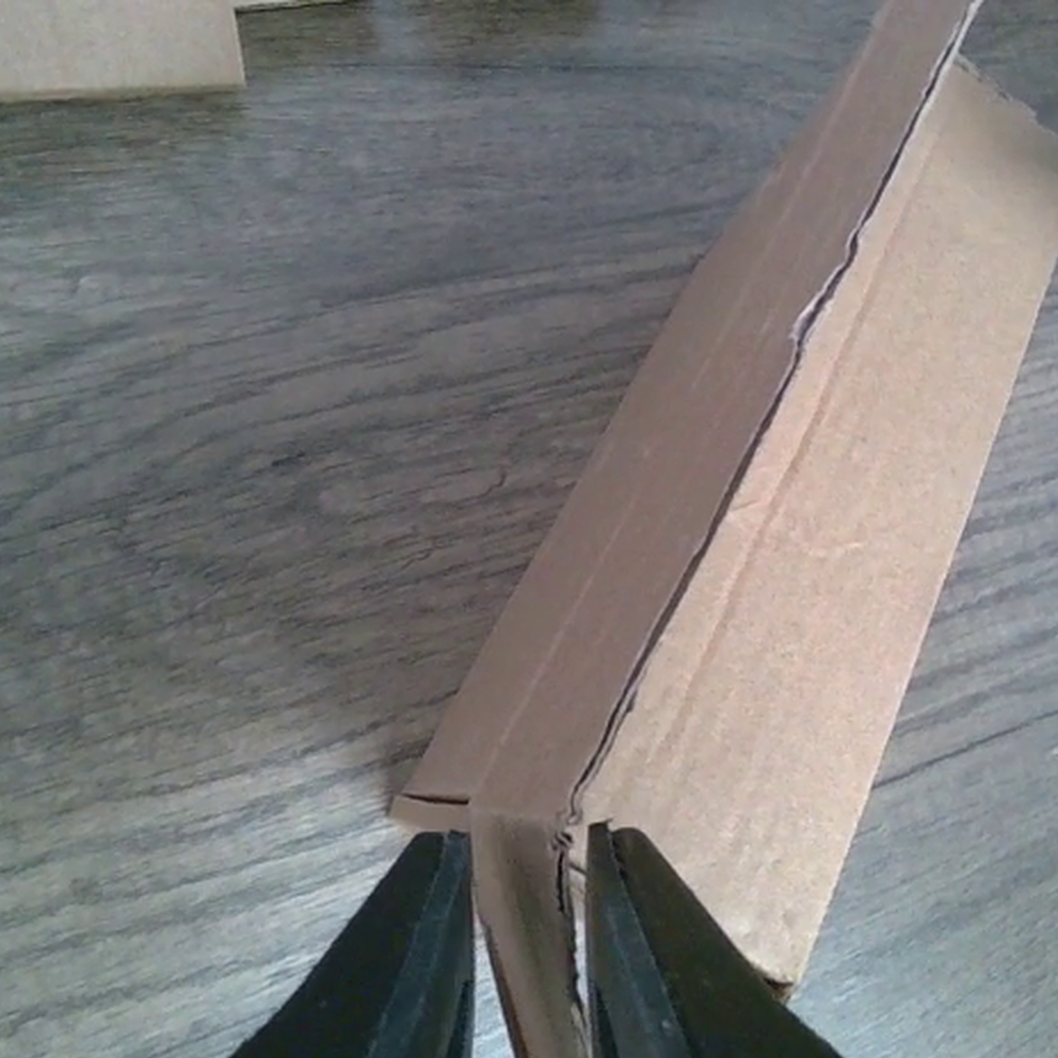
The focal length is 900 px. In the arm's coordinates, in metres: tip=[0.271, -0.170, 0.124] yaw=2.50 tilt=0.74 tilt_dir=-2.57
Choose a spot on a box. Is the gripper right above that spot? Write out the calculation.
Box: pixel (691, 672)
Where the gripper would land: (378, 831)
Gap right in the image ≈ 0.032 m
Gap up in the image ≈ 0.026 m
Image right, in the arm's axes = (cos(yaw), sin(yaw)) = (cos(2.50), sin(2.50)) = (-0.801, 0.598)
Image up, in the arm's axes = (-sin(yaw), cos(yaw)) = (-0.598, -0.801)
Move = gap right × image right + gap up × image up = 0.032 × (-0.801, 0.598) + 0.026 × (-0.598, -0.801) = (-0.041, -0.002) m
Goal = tip + move = (0.271, -0.170) + (-0.041, -0.002) = (0.230, -0.172) m
Length of the move = √((-0.041)² + (-0.002)²) = 0.041 m
Lined up (within 0.02 m)? 0.041 ≥ 0.02, so no
